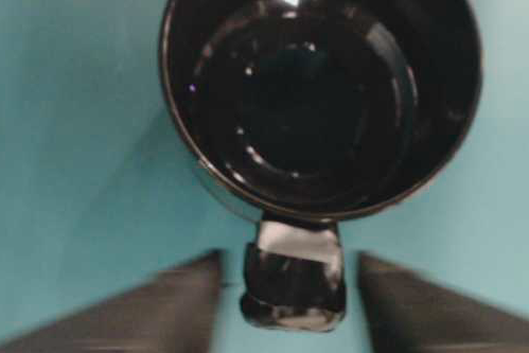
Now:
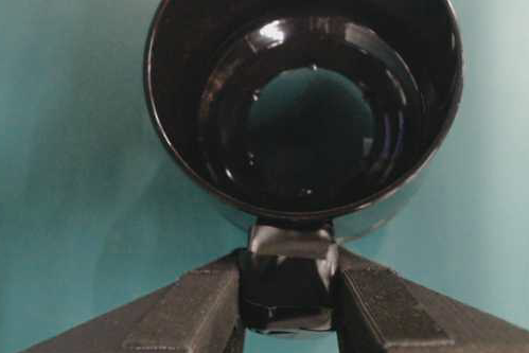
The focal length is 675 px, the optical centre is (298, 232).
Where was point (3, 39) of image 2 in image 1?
out of view
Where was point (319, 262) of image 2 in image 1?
moved
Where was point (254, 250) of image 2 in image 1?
moved
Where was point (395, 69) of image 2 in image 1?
moved
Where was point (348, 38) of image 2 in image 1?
moved
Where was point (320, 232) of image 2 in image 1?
moved
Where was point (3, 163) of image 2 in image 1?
out of view
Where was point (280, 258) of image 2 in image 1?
moved
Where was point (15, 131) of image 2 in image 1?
out of view
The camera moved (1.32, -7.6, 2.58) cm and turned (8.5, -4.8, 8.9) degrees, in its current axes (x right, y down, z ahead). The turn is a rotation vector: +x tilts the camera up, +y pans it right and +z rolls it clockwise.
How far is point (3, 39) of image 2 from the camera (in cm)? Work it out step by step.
Same point in image 1: out of view, so can't triangulate
Depth ≈ 21.5 cm
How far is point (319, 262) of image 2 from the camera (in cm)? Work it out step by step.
Same point in image 1: it moved, so can't triangulate
Depth ≈ 13.3 cm
